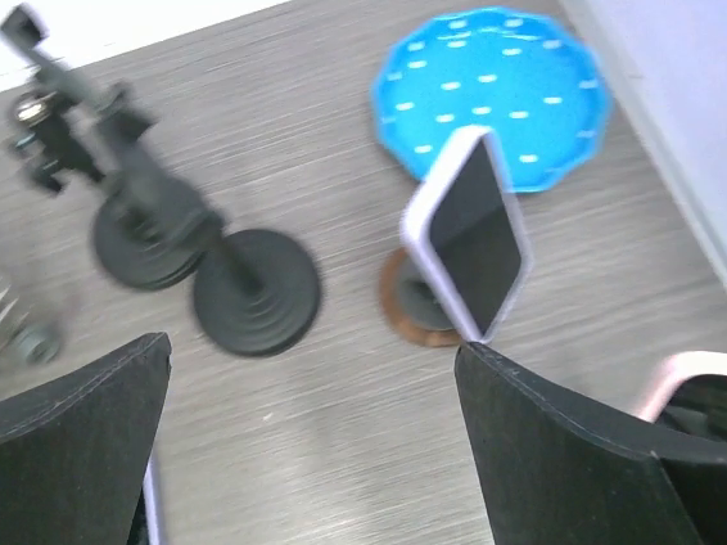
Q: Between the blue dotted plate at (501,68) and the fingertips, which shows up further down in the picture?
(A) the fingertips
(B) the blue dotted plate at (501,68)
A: A
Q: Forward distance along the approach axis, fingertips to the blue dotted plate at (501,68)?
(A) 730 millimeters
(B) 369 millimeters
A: B
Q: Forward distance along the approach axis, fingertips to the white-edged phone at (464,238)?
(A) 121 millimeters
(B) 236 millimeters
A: A
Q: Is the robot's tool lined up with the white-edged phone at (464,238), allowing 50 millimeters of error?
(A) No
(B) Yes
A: A
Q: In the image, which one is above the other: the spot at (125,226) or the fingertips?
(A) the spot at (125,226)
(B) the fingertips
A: A
